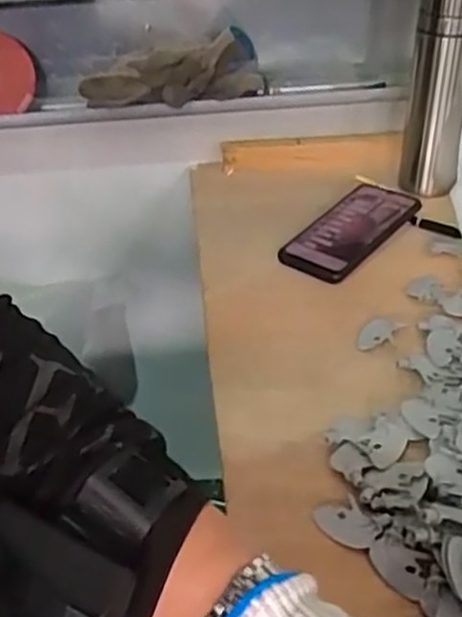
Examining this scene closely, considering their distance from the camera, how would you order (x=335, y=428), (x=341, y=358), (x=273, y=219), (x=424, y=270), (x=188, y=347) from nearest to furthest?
(x=335, y=428) < (x=341, y=358) < (x=424, y=270) < (x=273, y=219) < (x=188, y=347)

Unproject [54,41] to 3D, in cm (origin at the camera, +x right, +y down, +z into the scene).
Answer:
(-19.7, -29.8, 80.9)

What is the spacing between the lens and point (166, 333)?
3.445 ft

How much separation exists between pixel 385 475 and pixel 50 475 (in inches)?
10.68

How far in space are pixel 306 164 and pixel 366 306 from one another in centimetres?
26.9

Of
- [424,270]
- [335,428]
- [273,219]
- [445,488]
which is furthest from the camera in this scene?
[273,219]

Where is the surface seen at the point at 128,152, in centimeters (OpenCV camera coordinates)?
(-12.5, -19.0, 89.1)

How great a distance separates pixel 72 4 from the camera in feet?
2.558

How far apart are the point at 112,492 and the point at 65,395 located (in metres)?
0.056

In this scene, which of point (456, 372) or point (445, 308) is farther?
point (445, 308)

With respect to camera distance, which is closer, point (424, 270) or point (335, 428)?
point (335, 428)

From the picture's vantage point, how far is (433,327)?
0.649m

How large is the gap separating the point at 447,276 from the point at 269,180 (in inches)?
10.30

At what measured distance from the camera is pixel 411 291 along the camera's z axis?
0.698 metres

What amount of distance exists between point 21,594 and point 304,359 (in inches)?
14.81

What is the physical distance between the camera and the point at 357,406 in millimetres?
587

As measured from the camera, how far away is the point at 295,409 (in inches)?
23.06

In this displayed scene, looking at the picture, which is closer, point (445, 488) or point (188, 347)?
point (445, 488)

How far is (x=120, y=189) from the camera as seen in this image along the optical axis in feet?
3.048

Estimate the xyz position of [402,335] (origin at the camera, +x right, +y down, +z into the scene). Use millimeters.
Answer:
(148, 23, 645)

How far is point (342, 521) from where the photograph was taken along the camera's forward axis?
500mm

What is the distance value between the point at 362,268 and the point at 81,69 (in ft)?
1.301

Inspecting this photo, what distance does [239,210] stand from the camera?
2.743ft
